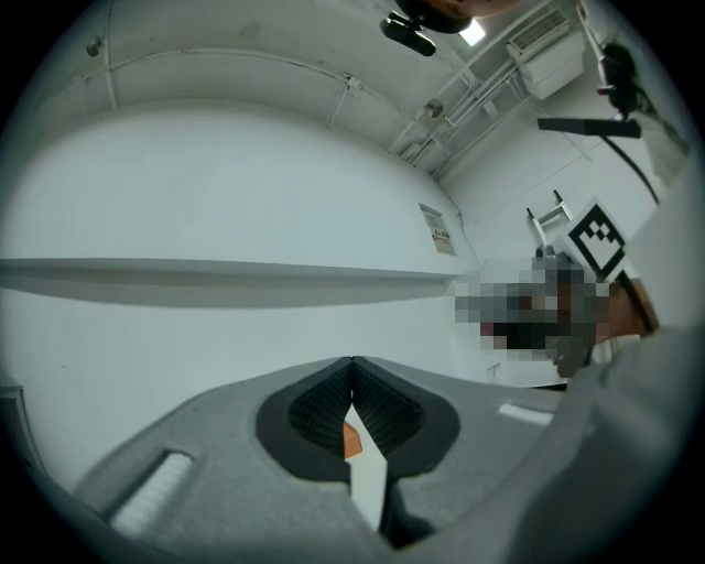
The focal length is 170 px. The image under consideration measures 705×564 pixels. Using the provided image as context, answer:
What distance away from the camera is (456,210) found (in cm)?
194.6

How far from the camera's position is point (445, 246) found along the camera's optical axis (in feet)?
4.928

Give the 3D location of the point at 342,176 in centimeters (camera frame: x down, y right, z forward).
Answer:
(-70.0, -7.7, 100.9)

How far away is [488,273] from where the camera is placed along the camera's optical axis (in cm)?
161.7

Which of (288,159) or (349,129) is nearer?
(288,159)

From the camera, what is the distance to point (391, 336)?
97.4 centimetres

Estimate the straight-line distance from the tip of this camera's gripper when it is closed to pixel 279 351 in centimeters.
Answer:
68.6

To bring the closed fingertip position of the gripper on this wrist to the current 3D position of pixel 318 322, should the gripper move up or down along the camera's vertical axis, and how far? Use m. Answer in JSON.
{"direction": "down", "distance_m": 0.149}

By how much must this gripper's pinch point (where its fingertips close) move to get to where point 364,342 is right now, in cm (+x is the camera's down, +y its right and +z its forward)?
(28.1, 4.9, 76.0)

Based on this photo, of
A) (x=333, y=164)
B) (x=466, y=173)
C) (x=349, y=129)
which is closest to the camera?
(x=333, y=164)

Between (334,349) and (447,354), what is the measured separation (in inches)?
39.15

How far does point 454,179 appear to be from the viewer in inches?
76.06

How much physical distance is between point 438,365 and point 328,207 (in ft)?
4.337

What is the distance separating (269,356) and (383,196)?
1.246 meters

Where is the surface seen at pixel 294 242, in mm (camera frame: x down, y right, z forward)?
(-163, -252, 681)

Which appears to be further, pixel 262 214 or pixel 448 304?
pixel 448 304

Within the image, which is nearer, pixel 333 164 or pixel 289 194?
pixel 289 194

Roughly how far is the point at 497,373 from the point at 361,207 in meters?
2.053

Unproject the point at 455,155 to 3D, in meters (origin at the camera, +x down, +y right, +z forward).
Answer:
(-1.737, 1.414, 1.767)

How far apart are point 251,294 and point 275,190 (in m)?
0.520

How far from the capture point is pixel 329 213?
838mm

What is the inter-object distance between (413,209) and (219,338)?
1.574m

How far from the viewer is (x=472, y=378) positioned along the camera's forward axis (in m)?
1.201

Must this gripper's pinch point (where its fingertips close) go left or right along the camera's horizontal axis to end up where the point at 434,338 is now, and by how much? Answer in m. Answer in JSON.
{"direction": "right", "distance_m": 0.613}

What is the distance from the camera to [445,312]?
134.3 centimetres

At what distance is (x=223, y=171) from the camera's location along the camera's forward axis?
0.605 m

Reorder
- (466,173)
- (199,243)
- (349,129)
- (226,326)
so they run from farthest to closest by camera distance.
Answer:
(466,173)
(349,129)
(226,326)
(199,243)
